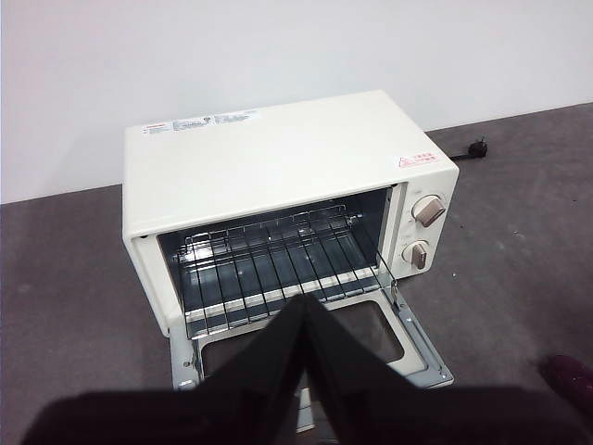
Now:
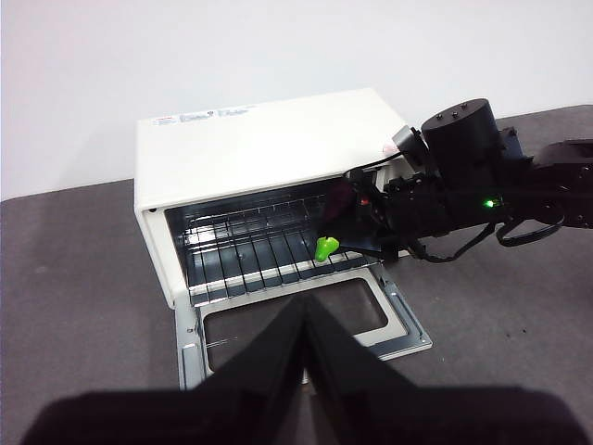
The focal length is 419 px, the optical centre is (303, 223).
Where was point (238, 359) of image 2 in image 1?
on the gripper
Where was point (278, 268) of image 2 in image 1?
[282, 289]
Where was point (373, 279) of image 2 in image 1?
[387, 303]
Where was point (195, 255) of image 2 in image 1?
[192, 274]
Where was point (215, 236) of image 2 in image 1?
[213, 253]
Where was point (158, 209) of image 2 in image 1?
[150, 236]
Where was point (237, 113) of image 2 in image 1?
[236, 120]
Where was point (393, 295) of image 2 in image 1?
[408, 321]
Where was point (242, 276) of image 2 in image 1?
[242, 299]
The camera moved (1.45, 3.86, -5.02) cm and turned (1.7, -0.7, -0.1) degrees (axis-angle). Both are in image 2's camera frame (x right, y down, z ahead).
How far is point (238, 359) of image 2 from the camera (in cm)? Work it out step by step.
Same point in image 1: it moves with the camera, so can't triangulate
Depth ≈ 8.9 cm
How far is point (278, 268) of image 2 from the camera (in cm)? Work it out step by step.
Same point in image 1: (282, 289)
Lens distortion: small
Corrected for the turn = (282, 289) rotated by (-1.7, 0.7, 0.1) degrees = (287, 302)
Parallax in y = 302 − 268 = 34 px
Pixels from centre = 302 − 223 = 79 px
Depth = (focal length × move down − pixels from centre × move ahead) / parallax = (419 × 3.86 − 79 × (-5.02)) / 34 = (1617.34 − (-396.58)) / 34 = 2013.92 / 34 = 59.2 cm
